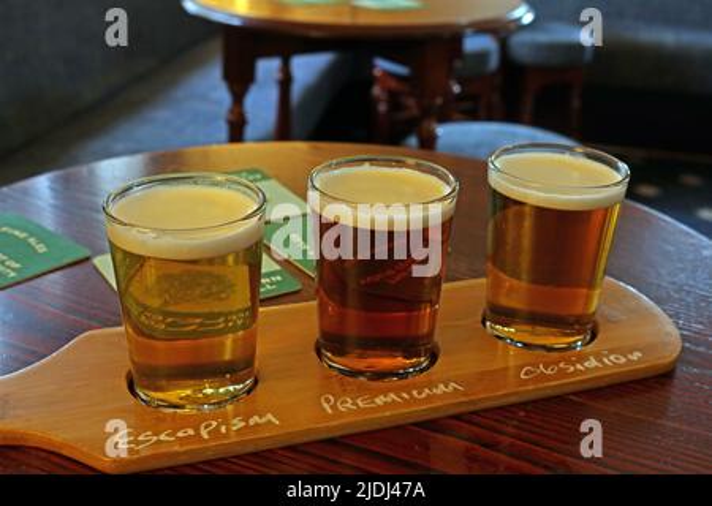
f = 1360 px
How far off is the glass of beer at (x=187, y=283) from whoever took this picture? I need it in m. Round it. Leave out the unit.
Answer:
0.53
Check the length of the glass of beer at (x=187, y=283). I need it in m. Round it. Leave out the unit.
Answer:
0.09
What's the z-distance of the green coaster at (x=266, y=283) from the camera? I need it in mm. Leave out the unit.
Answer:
670
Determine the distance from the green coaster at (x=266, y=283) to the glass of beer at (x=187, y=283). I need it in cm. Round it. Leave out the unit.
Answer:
14
